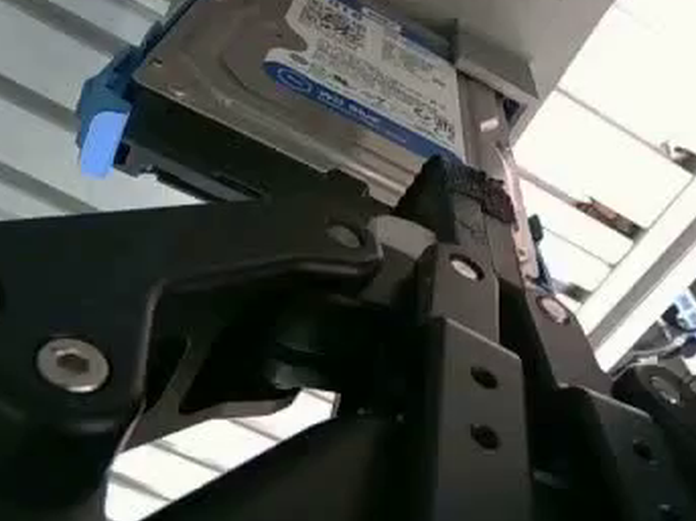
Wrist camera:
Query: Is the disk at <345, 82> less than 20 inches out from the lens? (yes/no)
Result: Yes.
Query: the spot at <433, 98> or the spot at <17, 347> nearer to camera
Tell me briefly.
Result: The spot at <17, 347>.
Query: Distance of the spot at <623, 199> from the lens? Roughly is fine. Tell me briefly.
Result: Maybe 14 inches.
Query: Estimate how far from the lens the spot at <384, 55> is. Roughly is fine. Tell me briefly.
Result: It's 10 inches away.
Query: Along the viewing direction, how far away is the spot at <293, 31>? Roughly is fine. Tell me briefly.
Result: I'd say 9 inches.
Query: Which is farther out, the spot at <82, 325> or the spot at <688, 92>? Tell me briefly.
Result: The more distant is the spot at <688, 92>.
